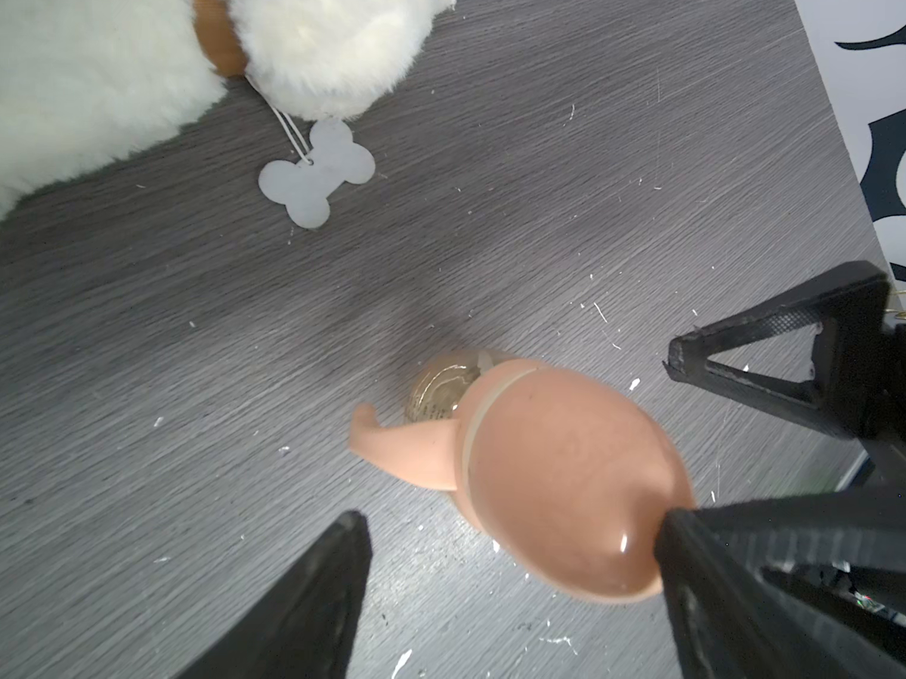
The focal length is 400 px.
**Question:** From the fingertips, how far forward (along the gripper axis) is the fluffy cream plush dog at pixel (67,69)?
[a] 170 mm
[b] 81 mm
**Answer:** [b]

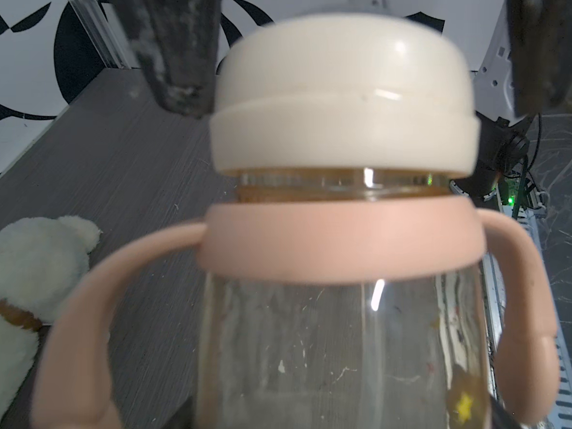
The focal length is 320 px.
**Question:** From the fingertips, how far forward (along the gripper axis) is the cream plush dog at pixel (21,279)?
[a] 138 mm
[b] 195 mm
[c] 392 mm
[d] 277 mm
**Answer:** [b]

